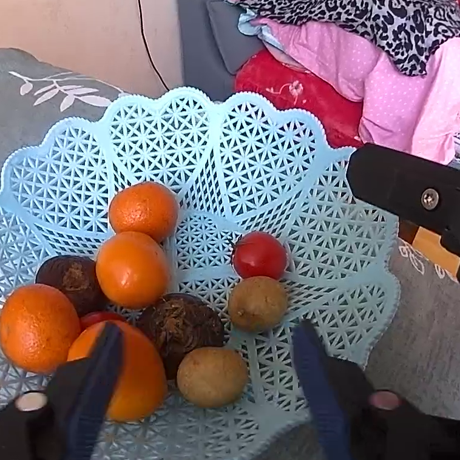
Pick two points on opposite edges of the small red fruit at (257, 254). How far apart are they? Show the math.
Physical size ≈ 2.8 cm
Edges: (232, 254), (286, 256)
Size in pixels = √((286 − 232)² + (256 − 254)²) = 54 px
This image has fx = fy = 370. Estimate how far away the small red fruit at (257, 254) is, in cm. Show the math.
Depth = focal length × physical size ÷ size in pixels = 370 × 2.8 ÷ 54 = 19.2 cm
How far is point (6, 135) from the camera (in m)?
0.320
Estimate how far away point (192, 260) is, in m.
0.208
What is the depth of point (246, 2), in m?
1.230
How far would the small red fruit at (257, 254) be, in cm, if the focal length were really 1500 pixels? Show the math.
Depth = focal length × physical size ÷ size in pixels = 1500 × 2.8 ÷ 54 = 77.8 cm
